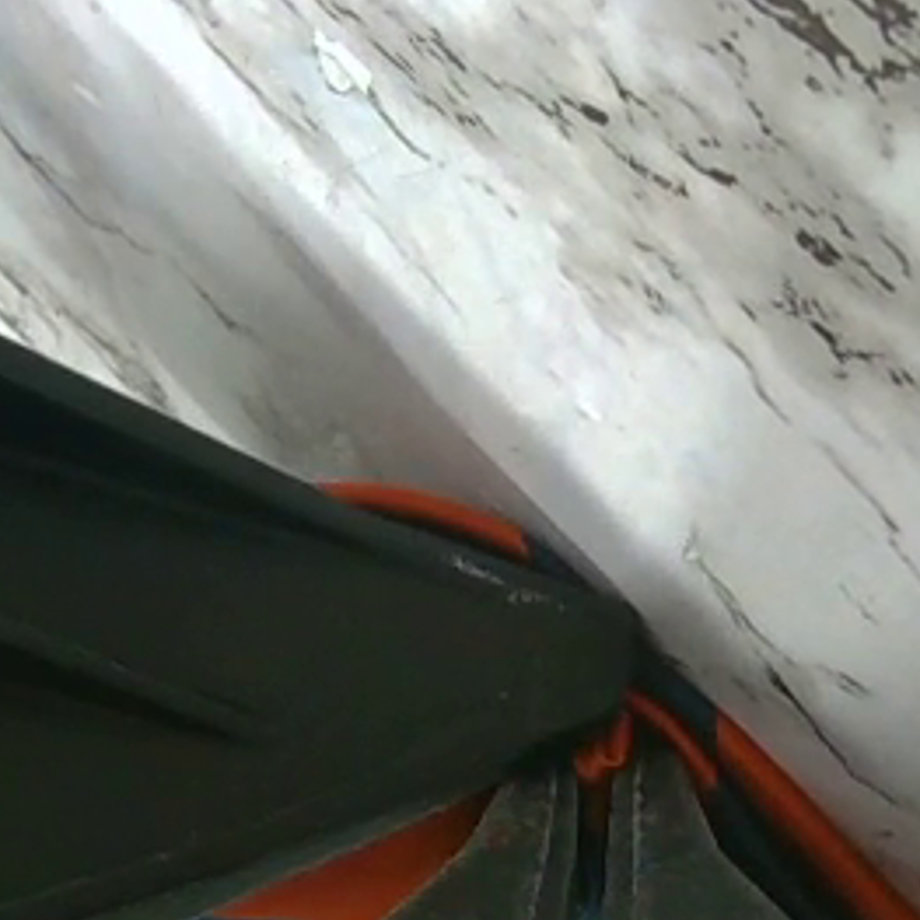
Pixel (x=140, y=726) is four centimetres above the countertop.
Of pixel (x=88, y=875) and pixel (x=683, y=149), pixel (x=88, y=875) is higher.
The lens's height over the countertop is six centimetres.
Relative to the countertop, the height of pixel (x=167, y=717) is four centimetres.
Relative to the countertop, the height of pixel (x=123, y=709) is four centimetres.
